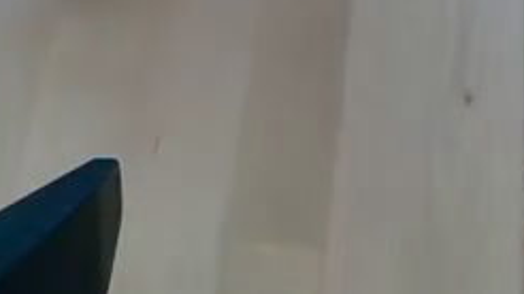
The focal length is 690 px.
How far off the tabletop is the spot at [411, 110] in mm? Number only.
0
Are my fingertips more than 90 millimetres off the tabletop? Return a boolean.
true
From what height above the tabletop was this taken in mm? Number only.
312
